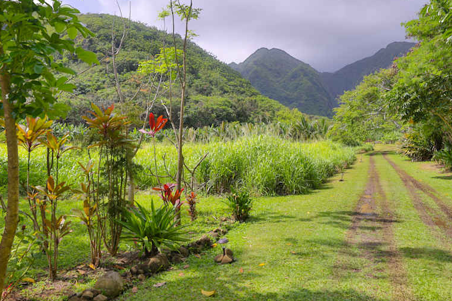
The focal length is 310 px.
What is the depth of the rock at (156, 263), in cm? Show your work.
Edges: (146, 270), (168, 259)
Physical size ≈ 25.0 cm
Size in pixels = √((168 - 146)² + (270 - 259)²) = 25 px
Distance from the camera = focal length × physical size / size in pixels = 310 × 25.0 / 25 = 310.0 cm
